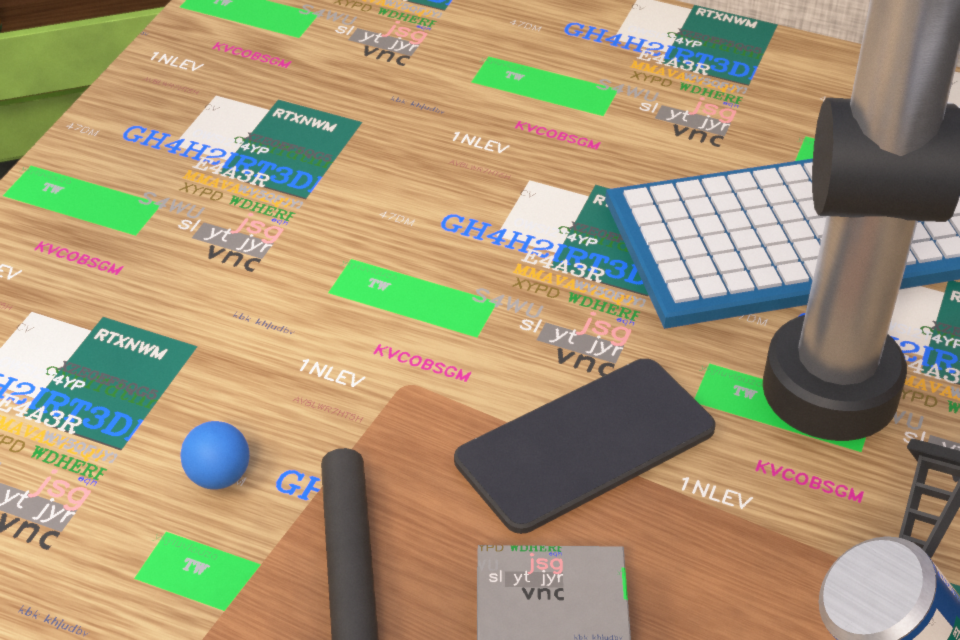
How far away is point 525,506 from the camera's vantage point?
967 mm

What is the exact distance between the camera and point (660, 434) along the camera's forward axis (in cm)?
100.8

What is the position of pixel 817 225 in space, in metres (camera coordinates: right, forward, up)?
(0.228, 1.133, 0.064)

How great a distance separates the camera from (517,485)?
38.49 inches

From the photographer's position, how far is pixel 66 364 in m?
1.052

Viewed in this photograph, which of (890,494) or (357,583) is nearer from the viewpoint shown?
(357,583)

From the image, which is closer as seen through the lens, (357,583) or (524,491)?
(357,583)

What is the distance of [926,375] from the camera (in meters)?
1.059

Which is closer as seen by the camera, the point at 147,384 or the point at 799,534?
the point at 799,534

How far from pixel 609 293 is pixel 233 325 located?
0.810 feet

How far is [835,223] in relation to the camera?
93.4 cm

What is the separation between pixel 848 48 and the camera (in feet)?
4.292

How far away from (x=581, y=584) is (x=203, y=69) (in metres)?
0.564

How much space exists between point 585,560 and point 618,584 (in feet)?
0.076

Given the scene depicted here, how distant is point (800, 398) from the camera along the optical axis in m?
1.001

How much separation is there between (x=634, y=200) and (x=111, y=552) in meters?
0.429

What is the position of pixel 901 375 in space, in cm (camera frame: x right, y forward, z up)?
(25.4, 101.1, -3.3)
